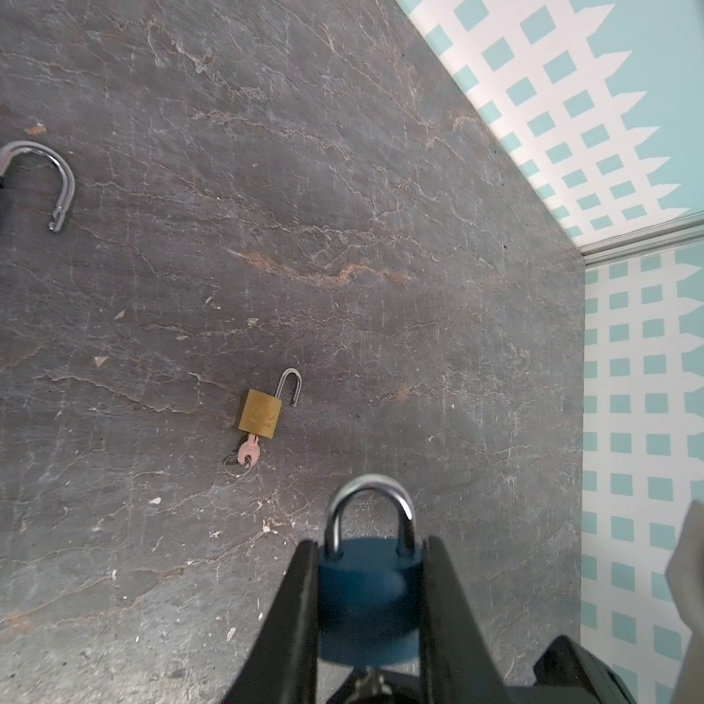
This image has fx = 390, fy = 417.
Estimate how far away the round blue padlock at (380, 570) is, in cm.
8.3
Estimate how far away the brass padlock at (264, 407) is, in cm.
26.2
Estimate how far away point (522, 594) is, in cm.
45.1
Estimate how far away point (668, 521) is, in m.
0.553
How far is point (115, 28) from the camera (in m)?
0.228
